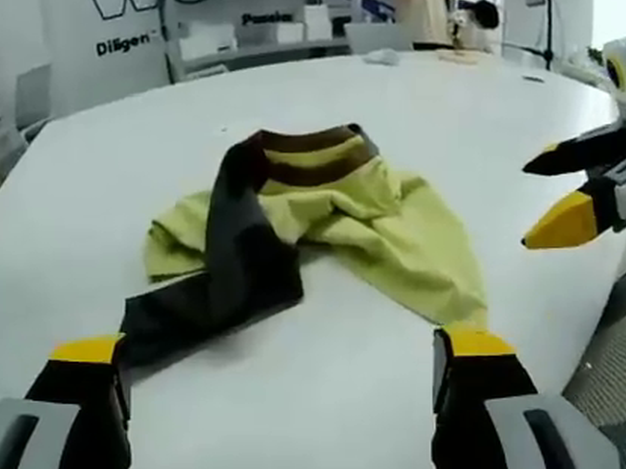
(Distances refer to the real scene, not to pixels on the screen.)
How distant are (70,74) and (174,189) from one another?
8.009ft

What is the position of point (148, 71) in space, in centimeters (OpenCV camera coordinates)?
(-131.9, -129.5, 210.7)

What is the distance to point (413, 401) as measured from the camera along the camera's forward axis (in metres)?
0.177

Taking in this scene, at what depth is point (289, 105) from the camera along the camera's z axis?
640 mm

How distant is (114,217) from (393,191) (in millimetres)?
321

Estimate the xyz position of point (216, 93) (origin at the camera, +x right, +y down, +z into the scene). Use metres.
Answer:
(-0.255, -0.377, 0.773)

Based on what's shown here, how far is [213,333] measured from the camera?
0.214 meters

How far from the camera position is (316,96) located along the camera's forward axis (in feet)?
2.284

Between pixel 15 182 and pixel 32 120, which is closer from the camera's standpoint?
pixel 15 182

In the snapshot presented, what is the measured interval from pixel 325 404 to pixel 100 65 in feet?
8.949

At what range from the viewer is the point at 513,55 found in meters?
1.483

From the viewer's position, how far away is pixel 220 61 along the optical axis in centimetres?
195.9

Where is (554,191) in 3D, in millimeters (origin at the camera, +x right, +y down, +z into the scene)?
(343, -46, 356)

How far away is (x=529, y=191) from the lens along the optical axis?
0.358 m

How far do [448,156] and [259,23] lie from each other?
2707 mm

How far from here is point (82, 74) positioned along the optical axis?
5.866 ft

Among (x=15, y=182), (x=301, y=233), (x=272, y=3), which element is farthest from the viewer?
(x=272, y=3)

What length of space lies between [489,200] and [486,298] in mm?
159

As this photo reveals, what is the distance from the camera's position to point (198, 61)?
5.772 feet

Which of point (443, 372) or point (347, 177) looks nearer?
point (443, 372)

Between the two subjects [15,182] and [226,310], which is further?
[15,182]

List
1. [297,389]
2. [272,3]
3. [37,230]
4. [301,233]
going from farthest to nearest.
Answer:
[272,3] → [37,230] → [301,233] → [297,389]

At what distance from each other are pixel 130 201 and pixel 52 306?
179 mm
